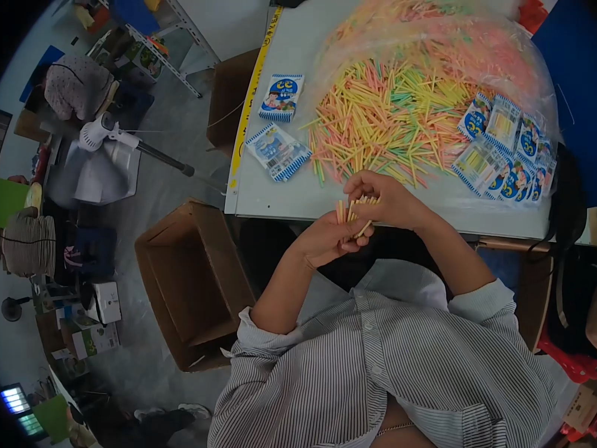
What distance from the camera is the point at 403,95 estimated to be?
13.80 inches

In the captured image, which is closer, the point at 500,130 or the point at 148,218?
the point at 500,130

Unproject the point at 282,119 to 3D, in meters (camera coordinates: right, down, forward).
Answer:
(-0.032, -0.196, 0.397)

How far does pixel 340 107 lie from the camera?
366 millimetres

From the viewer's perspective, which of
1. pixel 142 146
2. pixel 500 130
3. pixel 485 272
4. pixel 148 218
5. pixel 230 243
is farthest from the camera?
pixel 148 218

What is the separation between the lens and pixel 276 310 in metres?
0.304

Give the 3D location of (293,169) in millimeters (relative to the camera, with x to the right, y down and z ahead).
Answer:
(-10, -94, 391)

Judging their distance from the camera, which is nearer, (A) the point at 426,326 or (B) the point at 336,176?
(A) the point at 426,326

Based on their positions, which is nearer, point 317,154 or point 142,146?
point 317,154

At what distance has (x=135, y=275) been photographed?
1.245 metres

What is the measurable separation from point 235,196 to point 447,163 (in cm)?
39.9

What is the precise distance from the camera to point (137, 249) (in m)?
0.672

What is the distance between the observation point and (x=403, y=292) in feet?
1.416

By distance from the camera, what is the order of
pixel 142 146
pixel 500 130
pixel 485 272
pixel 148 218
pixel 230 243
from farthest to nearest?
pixel 148 218
pixel 230 243
pixel 142 146
pixel 500 130
pixel 485 272

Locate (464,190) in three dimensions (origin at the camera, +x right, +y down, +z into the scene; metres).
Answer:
(0.303, -0.067, 0.338)

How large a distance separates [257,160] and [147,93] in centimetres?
172.9

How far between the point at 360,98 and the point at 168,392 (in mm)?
1967

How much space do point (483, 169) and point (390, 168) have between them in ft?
0.620

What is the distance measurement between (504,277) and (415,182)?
548 millimetres

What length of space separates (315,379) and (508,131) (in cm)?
53.5

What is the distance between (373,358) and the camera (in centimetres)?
23.1

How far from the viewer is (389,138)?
1.167 ft

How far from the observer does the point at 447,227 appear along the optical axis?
9.34 inches
